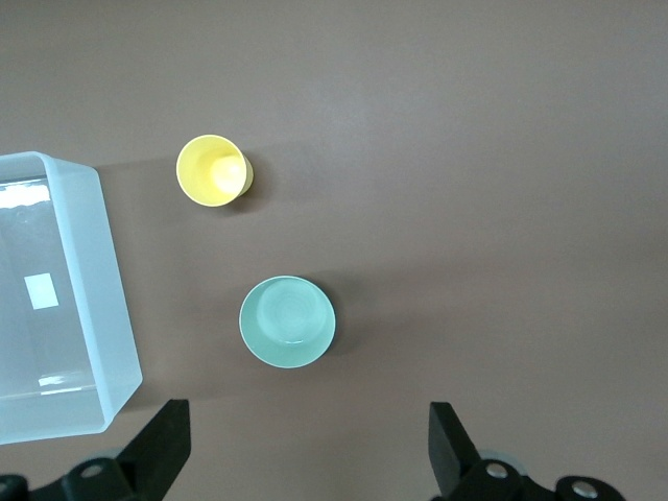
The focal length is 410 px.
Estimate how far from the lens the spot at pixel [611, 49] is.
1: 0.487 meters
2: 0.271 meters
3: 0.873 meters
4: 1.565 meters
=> 1
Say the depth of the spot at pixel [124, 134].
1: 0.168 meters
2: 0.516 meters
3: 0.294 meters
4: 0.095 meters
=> 2
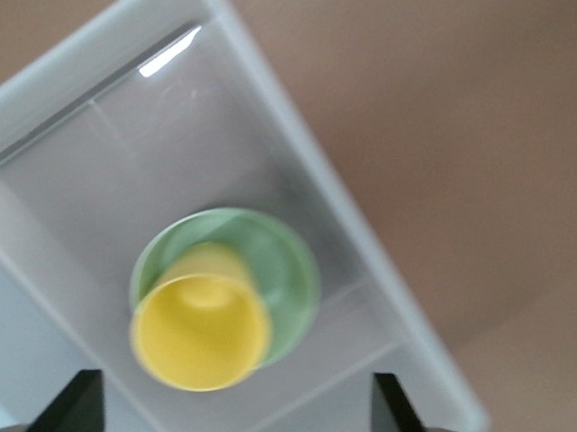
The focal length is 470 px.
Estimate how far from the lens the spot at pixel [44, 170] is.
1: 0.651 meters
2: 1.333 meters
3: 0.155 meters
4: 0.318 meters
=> 4
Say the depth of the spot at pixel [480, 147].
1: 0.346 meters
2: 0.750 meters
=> 1
